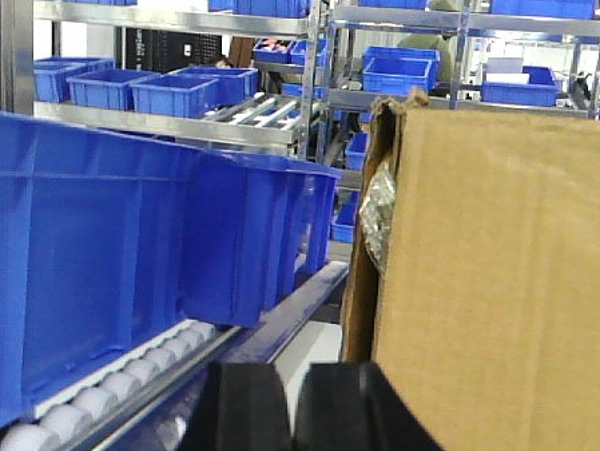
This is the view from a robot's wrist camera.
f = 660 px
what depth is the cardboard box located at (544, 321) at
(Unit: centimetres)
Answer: It's 26.9 cm away.
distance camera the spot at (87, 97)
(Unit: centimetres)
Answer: I'd say 233.4 cm.
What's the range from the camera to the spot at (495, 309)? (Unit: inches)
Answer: 10.8 in from the camera.
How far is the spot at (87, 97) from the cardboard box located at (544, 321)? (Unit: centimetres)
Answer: Around 228.4 cm.
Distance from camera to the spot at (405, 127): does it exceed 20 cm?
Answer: yes
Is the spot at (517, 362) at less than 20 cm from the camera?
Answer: no
